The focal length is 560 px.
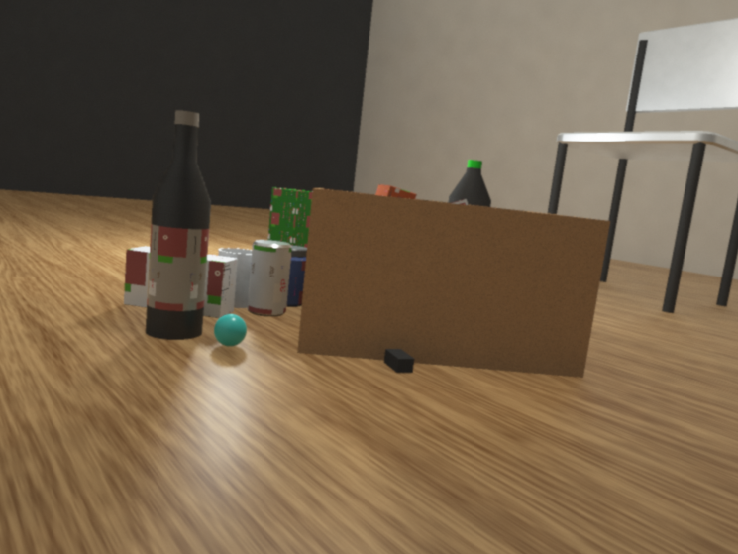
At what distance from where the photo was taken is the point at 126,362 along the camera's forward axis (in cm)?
63.9

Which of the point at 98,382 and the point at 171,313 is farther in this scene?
the point at 171,313

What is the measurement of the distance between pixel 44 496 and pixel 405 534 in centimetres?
24.3

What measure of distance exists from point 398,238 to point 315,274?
119mm

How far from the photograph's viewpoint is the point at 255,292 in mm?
922

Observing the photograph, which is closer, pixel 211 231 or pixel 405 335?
pixel 405 335

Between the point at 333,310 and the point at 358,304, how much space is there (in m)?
0.03

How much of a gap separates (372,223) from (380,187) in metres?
0.19

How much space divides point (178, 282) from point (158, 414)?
25.6 centimetres

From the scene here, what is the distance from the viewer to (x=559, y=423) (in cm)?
60.3

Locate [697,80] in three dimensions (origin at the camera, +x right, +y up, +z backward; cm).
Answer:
(102.3, 61.1, -174.0)

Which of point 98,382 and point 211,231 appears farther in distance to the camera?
point 211,231

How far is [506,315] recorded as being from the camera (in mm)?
761

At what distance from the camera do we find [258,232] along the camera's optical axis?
2406 mm

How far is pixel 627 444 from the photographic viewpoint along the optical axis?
1.863 ft

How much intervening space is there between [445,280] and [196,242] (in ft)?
1.10

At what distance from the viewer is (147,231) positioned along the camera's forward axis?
6.490 ft

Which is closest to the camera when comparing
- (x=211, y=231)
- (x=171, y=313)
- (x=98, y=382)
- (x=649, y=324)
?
(x=98, y=382)

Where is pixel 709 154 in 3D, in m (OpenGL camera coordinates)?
(0.950, 0.343, -1.561)

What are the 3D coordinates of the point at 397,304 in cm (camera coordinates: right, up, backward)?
(3.8, -3.7, -74.8)

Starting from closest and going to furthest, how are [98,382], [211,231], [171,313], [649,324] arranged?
[98,382] < [171,313] < [649,324] < [211,231]

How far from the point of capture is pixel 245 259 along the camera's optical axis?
95.6 cm

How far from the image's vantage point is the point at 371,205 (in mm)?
724
